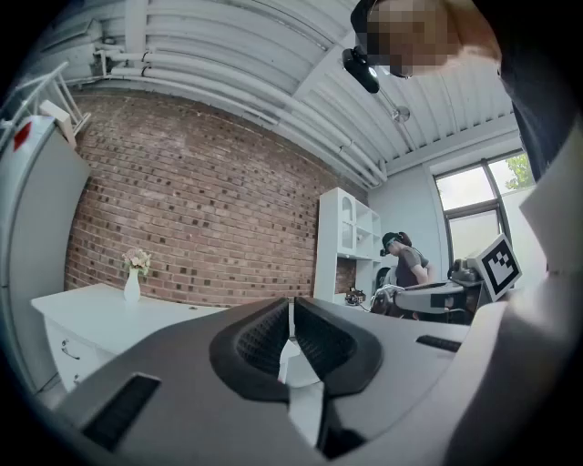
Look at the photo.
Prompt: How distant is point [261, 205] from point [270, 214] in meters?
Response: 0.11 m.

Prompt: camera-to-point [321, 187] minus camera-to-point [270, 214] in meters?
Response: 0.47 m.

Prompt: What is the distance between the camera and point [347, 217] in meters?
Response: 1.40 m.

Prompt: Point [228, 318] nearer to the lens than point [292, 161]?
Response: Yes.

Prompt: In this picture, how far from the camera is point [378, 189] in meters?
Response: 2.27 m.

